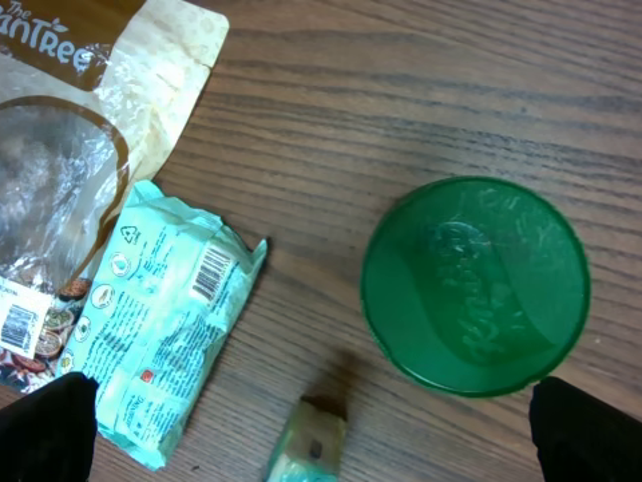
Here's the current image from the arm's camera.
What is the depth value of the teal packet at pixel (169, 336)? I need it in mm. 215 millimeters
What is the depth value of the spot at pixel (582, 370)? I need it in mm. 199 millimeters
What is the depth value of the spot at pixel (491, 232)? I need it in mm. 124 millimeters
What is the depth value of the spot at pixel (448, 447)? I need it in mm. 214 millimeters
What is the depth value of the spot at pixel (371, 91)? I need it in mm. 209 millimeters
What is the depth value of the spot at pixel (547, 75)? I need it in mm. 195 millimeters
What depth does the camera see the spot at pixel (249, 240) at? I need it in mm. 225 millimeters
